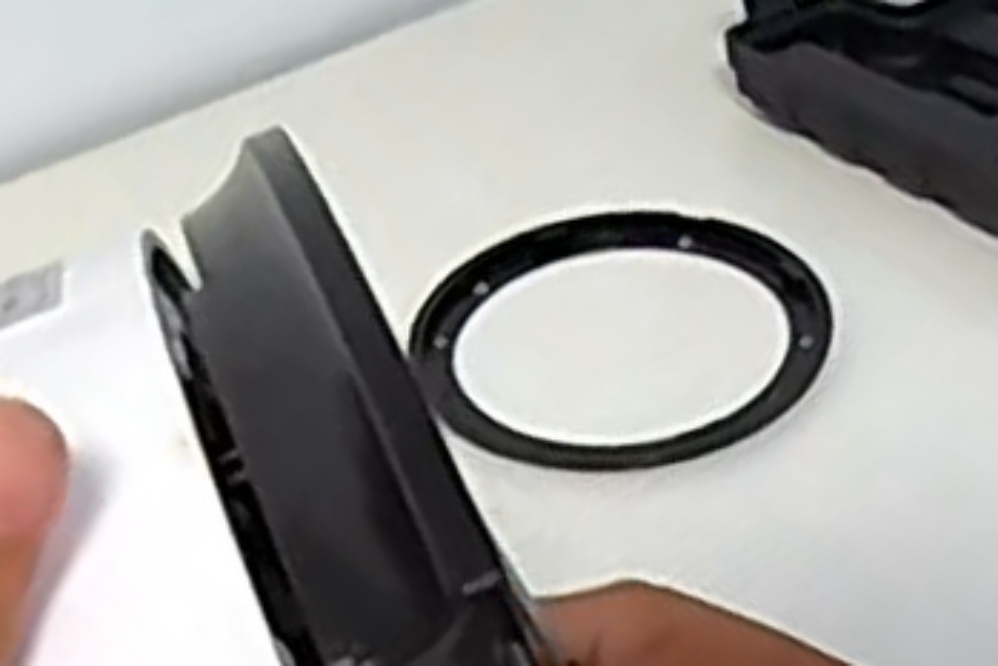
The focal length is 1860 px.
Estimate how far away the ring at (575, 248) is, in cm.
59.5
